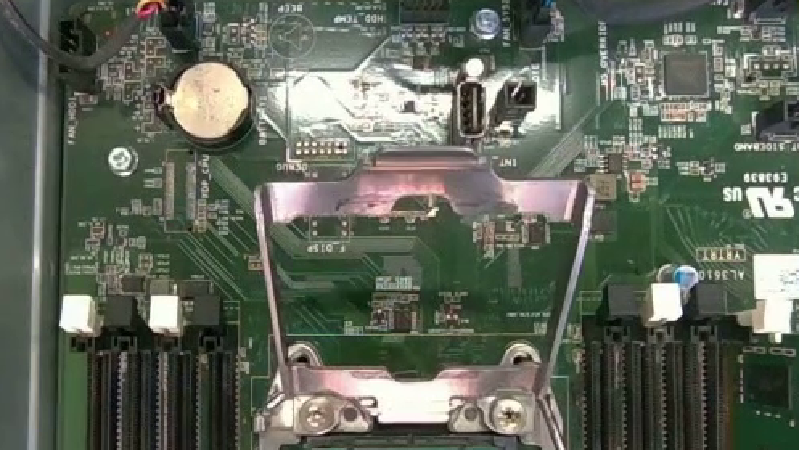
Can I get the width of the chip at x=685, y=69? Write numbers in words. Eleven millimetres.
what depth is the chip at x=685, y=69 at
Write numbers in words. One hundred sixty-four millimetres.
